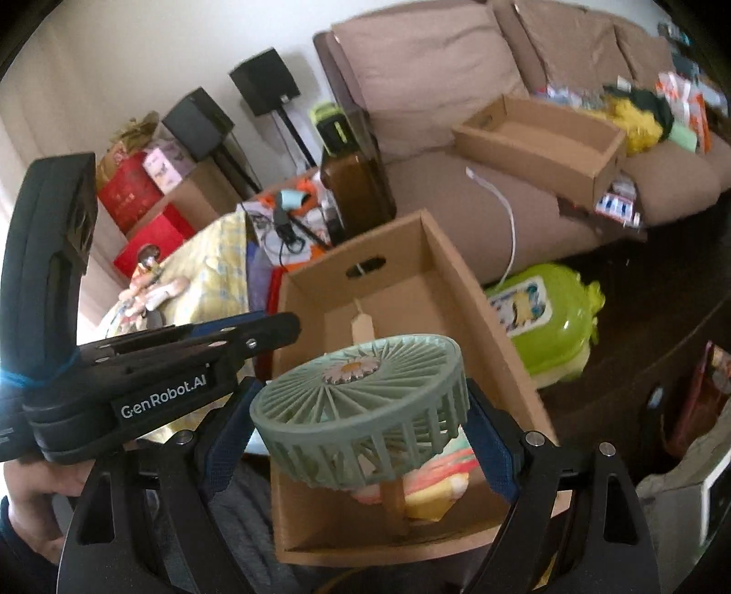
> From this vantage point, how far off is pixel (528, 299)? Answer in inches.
17.1
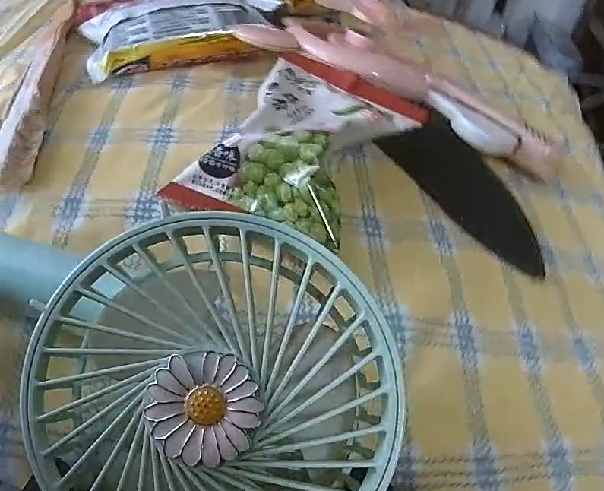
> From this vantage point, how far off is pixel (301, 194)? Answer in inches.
6.2
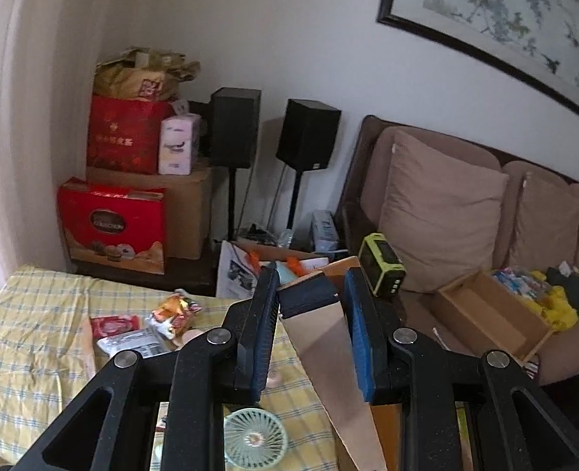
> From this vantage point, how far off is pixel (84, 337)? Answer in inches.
15.7
